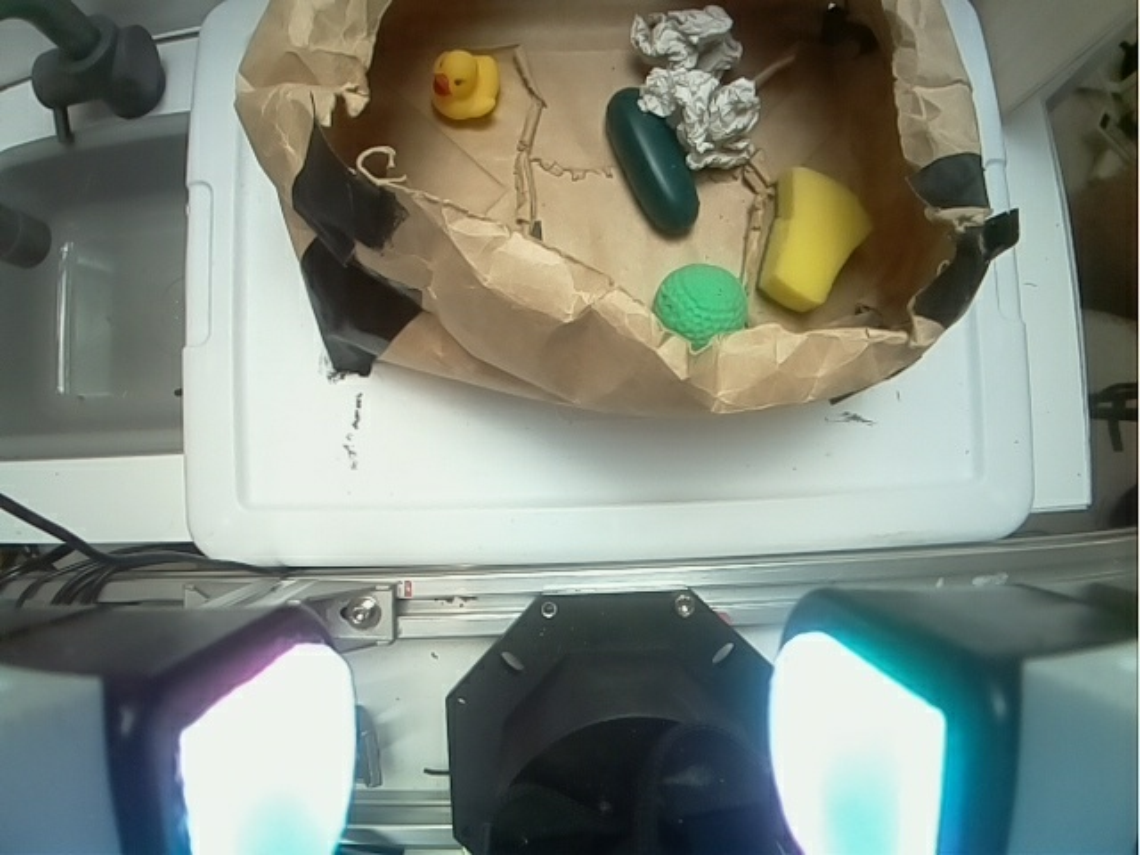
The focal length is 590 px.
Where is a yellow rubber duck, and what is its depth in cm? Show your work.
Location: (465, 88)
Endpoints: (465, 52), (465, 118)
Apparent span = 118 − 52 = 66 px
True span ≈ 2.8 cm
Distance = focal length × true span ÷ apparent span = 590 × 2.8 ÷ 66 = 25.0 cm
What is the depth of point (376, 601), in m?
0.277
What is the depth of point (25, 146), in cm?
34.5
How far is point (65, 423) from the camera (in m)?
0.348
